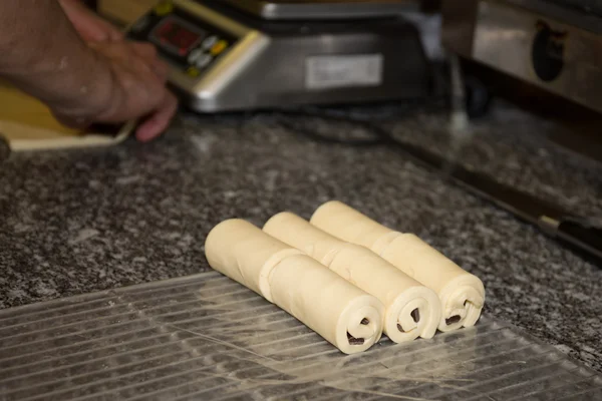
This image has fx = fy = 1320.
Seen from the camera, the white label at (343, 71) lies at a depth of 52.6 in.
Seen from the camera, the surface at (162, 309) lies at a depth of 38.3 in.
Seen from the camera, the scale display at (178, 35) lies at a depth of 53.4 in.
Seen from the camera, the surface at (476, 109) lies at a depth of 53.5 in.
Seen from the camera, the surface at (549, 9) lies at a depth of 45.1 in.
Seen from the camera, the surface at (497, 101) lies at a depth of 54.2 in.
